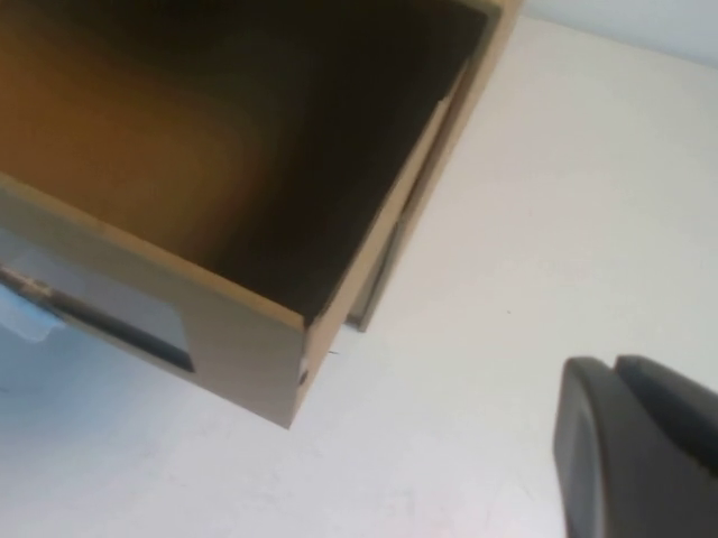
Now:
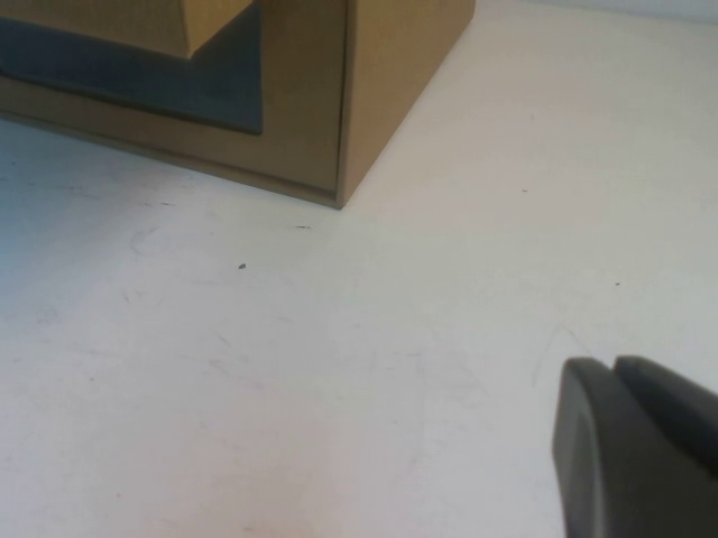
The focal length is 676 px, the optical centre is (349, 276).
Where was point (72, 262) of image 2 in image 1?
[172, 393]
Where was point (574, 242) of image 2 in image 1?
[547, 382]
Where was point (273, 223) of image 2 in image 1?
hidden
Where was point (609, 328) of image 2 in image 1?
[557, 476]
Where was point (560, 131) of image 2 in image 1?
[557, 240]
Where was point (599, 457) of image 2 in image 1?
on the gripper
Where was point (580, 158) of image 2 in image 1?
[568, 278]
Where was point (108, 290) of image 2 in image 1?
[202, 424]
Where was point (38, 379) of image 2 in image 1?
[164, 512]
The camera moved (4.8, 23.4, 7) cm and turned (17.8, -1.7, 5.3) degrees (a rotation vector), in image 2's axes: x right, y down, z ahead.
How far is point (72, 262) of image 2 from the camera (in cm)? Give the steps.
Match in image 1: (172, 393)
Lens distortion: small
Corrected for the turn = (172, 393) rotated by (-17.8, 1.7, -5.3) degrees = (197, 645)
Parallax in y = 645 - 262 = 383 px
Pixels from centre = 645 - 276 = 369 px
Depth = (focal length * move down - pixels from centre * move ahead) / parallax = (676 * 23.4 - 369 * 7) / 383 = (15818.4 - 2583) / 383 = 13235.4 / 383 = 34.6 cm
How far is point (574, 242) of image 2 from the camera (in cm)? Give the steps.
Match in image 1: (547, 382)
Lens distortion: small
Corrected for the turn = (547, 382) rotated by (-17.8, 1.7, -5.3) degrees = (611, 595)
Parallax in y = 595 - 242 = 353 px
Pixels from centre = 595 - 276 = 319 px
Depth = (focal length * move down - pixels from centre * move ahead) / parallax = (676 * 23.4 - 319 * 7) / 353 = (15818.4 - 2233) / 353 = 13585.4 / 353 = 38.5 cm
